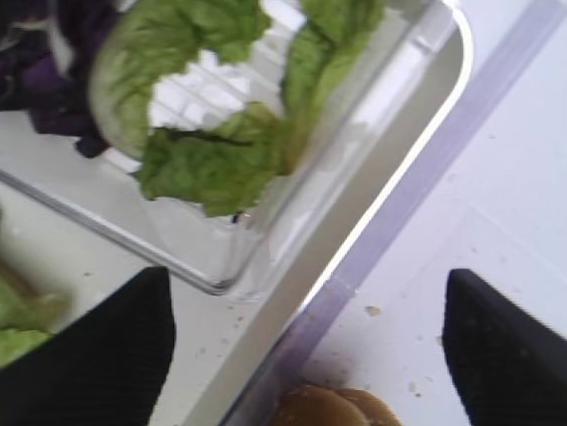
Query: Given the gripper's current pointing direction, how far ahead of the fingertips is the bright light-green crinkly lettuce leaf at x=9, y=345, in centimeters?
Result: 5.8 cm
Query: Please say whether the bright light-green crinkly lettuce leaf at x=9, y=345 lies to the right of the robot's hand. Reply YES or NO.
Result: NO
